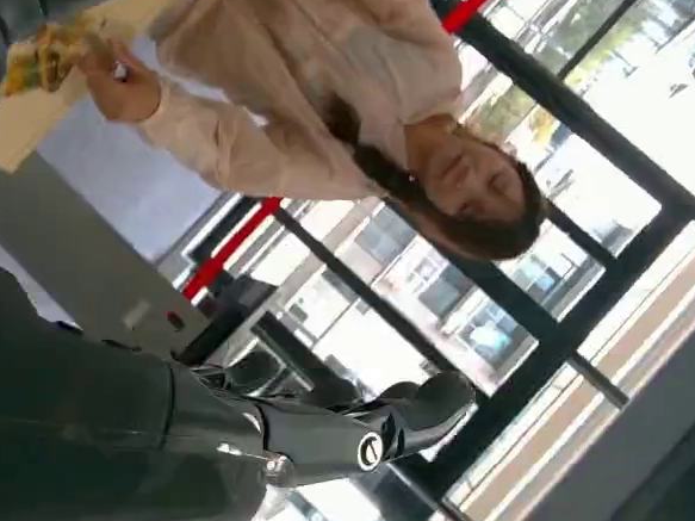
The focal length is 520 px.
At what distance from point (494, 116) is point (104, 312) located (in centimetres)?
298.9

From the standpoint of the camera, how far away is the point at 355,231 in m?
3.502

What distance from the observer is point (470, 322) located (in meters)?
3.342

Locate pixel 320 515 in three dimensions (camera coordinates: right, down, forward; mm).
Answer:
(-186, 1691, 3410)

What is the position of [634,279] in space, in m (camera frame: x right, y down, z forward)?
(1.747, 0.116, 3.175)

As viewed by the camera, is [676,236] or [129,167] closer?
[129,167]

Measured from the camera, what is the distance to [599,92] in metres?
3.388

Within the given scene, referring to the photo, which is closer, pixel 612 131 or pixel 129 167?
pixel 129 167

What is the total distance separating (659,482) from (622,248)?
134.4 centimetres

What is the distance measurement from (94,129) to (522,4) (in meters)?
2.782

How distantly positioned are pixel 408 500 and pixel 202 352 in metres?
2.811

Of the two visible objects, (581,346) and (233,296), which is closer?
(233,296)

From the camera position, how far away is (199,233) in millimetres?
3375

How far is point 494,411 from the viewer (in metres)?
3.243

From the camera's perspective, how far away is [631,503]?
2.815m

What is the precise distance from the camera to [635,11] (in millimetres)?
3368

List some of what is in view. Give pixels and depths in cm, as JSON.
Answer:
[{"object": "card", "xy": [47, 57], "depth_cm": 55.0}]

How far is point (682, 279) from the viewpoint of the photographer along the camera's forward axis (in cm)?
332.4
